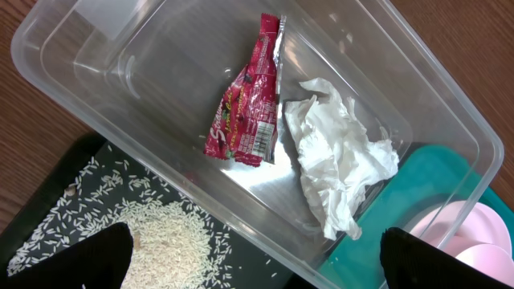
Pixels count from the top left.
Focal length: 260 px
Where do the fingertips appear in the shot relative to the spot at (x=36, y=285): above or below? above
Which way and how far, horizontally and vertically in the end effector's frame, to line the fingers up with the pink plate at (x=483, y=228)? right by 29.8 cm / down by 17.8 cm
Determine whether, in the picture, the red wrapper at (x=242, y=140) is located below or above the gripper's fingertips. above
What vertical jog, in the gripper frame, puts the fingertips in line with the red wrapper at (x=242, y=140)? down by 3.4 cm
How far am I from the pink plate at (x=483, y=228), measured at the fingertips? 39.7 cm
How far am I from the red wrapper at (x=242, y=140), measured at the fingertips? 16.4 cm
